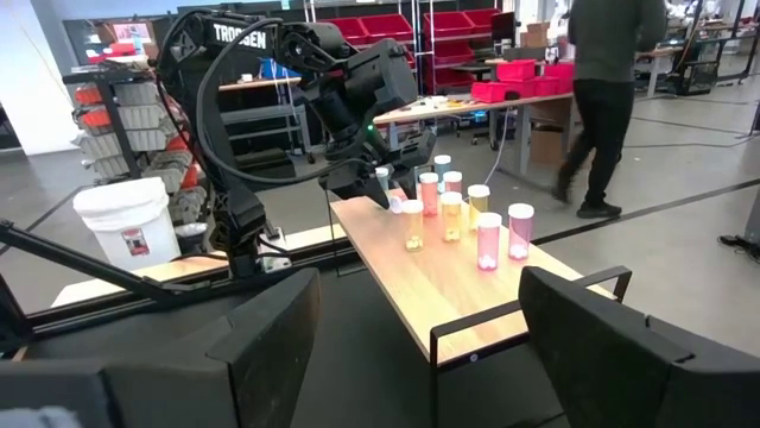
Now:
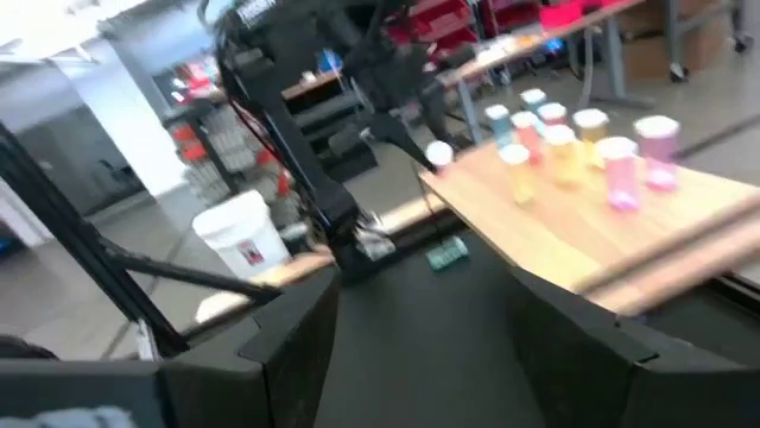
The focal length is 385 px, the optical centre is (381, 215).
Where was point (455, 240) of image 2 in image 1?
[349, 270]
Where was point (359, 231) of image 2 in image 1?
[260, 244]
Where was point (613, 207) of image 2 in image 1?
[479, 267]
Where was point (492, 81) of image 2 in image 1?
[420, 129]
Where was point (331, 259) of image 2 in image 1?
[226, 266]
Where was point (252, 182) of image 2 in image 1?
[157, 167]
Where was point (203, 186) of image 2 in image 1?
[97, 158]
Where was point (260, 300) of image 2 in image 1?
[139, 295]
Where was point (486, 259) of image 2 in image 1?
[371, 292]
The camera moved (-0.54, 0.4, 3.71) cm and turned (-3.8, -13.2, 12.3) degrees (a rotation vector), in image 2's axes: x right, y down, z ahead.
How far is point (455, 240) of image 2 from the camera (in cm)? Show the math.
In image 1: (349, 270)
Lens distortion: small
Without the rotation = (349, 270) rotated by (3.8, 13.2, -12.3) degrees = (447, 241)
Parallax in x = 447 - 455 = -8 px, too small to triangulate
Depth by eye ≈ 67.3 cm
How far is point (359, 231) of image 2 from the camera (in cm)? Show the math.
In image 1: (260, 244)
Lens distortion: small
Without the rotation = (260, 244) rotated by (3.8, 13.2, -12.3) degrees = (358, 233)
Parallax in y = 233 - 231 = 2 px, too small to triangulate
Depth by eye ≈ 73.0 cm
